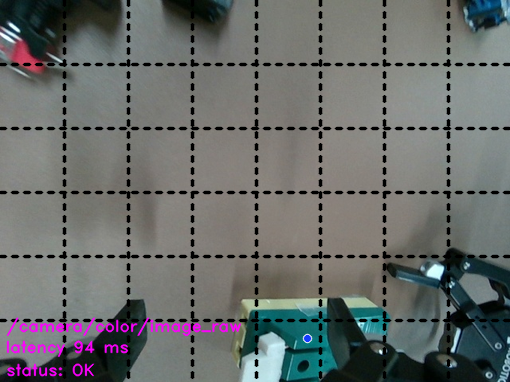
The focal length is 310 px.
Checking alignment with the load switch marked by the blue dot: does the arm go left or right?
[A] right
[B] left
[A]
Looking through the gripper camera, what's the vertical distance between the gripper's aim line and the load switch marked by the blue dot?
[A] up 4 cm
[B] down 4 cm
[B]
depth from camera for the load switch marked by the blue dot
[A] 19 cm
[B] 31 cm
[A]
